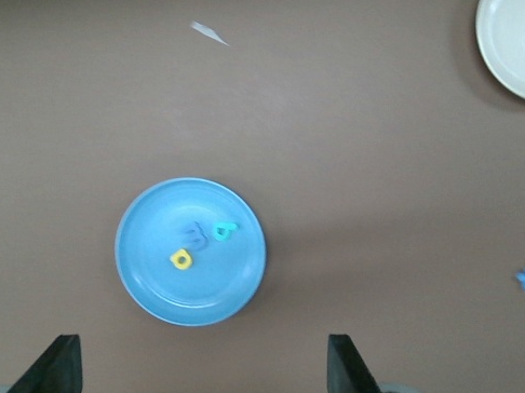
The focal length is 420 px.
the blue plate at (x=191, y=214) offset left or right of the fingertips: 45 millimeters left
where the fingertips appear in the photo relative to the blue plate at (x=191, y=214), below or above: below
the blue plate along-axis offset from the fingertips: 398 millimeters
